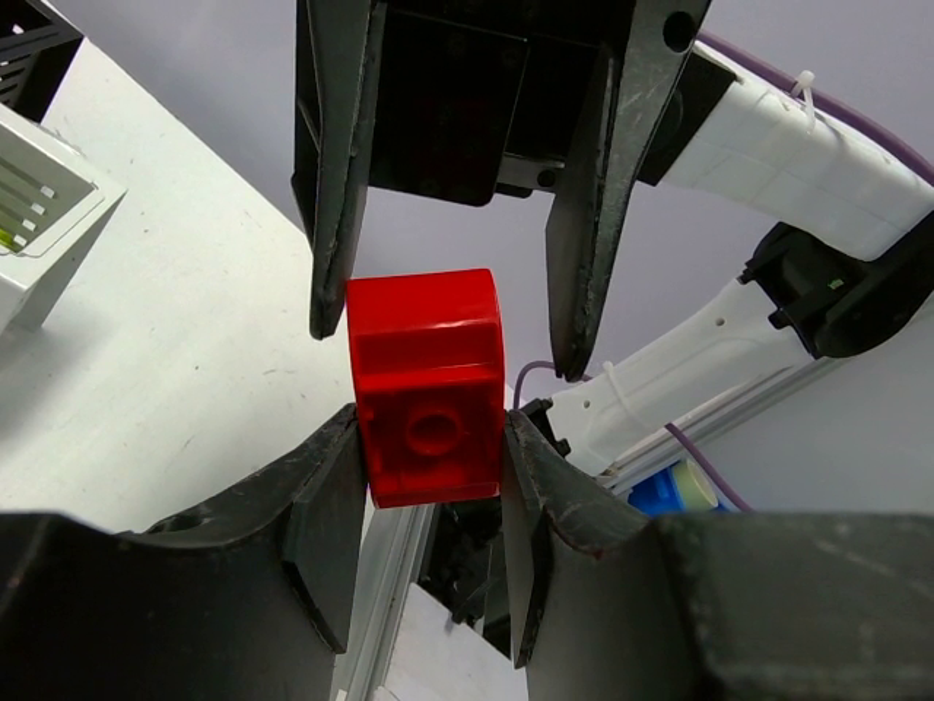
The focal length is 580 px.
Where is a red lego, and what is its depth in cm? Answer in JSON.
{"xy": [426, 332], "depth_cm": 11.9}
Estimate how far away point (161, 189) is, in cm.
54.4
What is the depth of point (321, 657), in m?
0.10
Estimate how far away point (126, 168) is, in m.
0.52
